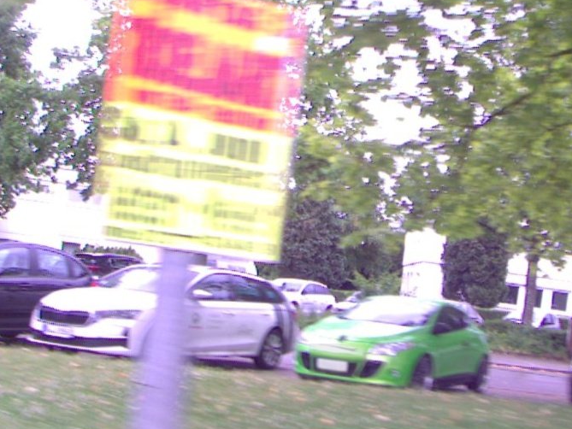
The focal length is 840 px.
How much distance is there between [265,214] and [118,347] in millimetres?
8095

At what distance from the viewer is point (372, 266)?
2133 inches

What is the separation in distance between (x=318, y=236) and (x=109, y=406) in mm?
42302

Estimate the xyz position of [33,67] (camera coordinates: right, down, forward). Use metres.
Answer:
(-8.11, -4.52, 29.38)

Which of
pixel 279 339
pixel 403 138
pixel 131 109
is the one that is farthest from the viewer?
pixel 279 339

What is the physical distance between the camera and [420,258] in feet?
158

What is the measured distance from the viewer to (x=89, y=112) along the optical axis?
79.1ft

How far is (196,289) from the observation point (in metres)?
2.83

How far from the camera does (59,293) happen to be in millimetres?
11696

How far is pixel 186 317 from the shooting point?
9.55ft

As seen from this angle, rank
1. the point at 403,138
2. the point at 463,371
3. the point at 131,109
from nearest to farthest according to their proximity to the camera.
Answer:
the point at 131,109, the point at 403,138, the point at 463,371

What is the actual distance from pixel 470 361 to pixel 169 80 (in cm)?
1062

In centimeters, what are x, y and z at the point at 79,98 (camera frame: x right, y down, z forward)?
(-535, -287, 2342)

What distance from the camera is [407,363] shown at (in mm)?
10631

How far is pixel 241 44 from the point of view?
9.84ft

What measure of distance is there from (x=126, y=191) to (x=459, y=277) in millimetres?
41783

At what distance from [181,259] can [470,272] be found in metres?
40.9

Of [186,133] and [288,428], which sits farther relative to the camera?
[288,428]

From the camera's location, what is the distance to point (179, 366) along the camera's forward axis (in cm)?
287

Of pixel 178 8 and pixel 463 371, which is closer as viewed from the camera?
pixel 178 8

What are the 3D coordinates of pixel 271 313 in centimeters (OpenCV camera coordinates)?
(-21, 149, 1319)

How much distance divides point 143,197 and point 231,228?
0.31m

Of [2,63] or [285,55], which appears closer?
[285,55]
